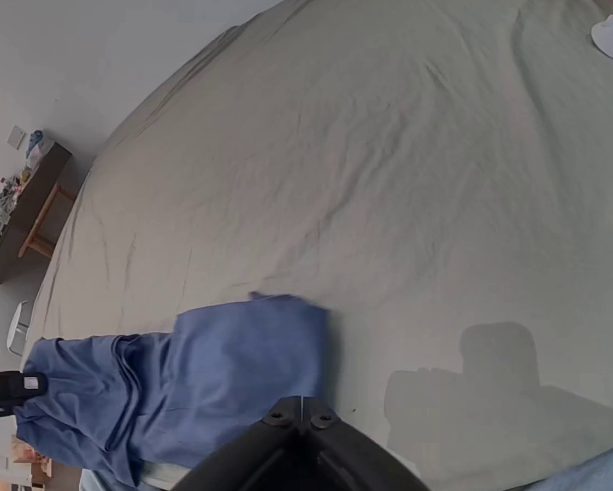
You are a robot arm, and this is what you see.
<question>distance the spot at pixel (118, 466) and the spot at pixel (300, 218)
Measure in centimeters. Format: JSON</question>
<answer>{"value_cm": 36.5}</answer>
<question>Depth to the spot at pixel (118, 466), please. Measure in centimeters. Format: JSON</question>
<answer>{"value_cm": 25.5}</answer>
<question>between the spot at pixel (208, 32) and the spot at pixel (380, 212) which is further from camera
Format: JSON</question>
<answer>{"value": "spot at pixel (208, 32)"}</answer>
<question>Depth comparison between the spot at pixel (300, 218) and the spot at pixel (280, 86): which is farther? Format: JSON</question>
<answer>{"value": "spot at pixel (280, 86)"}</answer>
<question>Straight-line distance, the spot at pixel (508, 349) to the spot at pixel (280, 86) (centimeters)? Format: JSON</question>
<answer>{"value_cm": 56.6}</answer>
